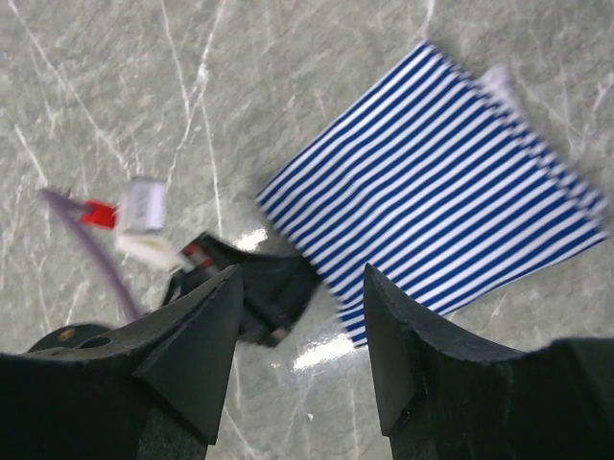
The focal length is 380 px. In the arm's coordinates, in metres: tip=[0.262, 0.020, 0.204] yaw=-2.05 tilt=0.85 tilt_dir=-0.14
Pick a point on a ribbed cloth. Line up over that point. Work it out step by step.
Ribbed cloth: pixel (429, 184)
Spot straight below the gripper: (388, 231)
Error right in the image: about 0.032 m
Error up in the image: about 0.039 m
Image right, in the arm's axes = (cos(yaw), sin(yaw)) = (cos(-2.05), sin(-2.05)) = (-0.461, -0.887)
Image up, in the arm's axes = (-sin(yaw), cos(yaw)) = (0.887, -0.461)
Move = error right * image right + error up * image up = 0.032 * (-0.461, -0.887) + 0.039 * (0.887, -0.461) = (0.020, -0.046) m
New position = tip + move = (0.262, 0.020) + (0.020, -0.046) = (0.282, -0.026) m
Length of the move = sqrt(0.020^2 + (-0.046)^2) = 0.050 m
Already lined up (within 0.02 m)? 0.050 >= 0.02, so no
